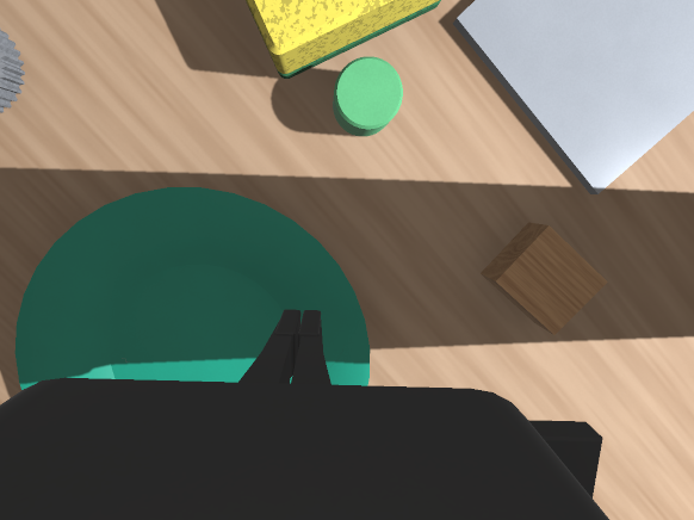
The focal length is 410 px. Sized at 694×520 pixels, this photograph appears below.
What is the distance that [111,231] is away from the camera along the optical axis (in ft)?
0.508

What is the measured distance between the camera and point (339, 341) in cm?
16.8

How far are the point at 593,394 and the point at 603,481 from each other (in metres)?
0.046

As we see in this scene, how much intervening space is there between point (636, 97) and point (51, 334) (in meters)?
0.253

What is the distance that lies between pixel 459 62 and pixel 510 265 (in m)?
0.084

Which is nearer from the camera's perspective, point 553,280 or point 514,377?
point 553,280

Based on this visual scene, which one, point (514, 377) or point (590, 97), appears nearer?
point (590, 97)

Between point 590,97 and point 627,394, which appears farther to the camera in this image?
point 627,394

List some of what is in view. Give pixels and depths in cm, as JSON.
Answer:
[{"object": "cylinder", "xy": [366, 96], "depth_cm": 14.4}, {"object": "block", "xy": [544, 277], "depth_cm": 16.5}, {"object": "plate", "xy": [181, 292], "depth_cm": 16.9}, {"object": "tile", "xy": [599, 59], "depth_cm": 16.2}]

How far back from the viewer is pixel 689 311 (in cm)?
18.8

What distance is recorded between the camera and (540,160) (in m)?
0.173

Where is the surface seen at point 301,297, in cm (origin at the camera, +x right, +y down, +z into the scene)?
(-1.9, 1.5, 16.7)

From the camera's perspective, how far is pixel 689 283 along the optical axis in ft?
0.610

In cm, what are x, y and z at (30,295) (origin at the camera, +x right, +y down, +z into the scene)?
(-12.4, 1.4, 15.5)

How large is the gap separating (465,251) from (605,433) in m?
0.113

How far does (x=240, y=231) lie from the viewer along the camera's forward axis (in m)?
0.159

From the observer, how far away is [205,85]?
0.160 meters

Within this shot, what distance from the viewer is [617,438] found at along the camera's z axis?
0.646 feet
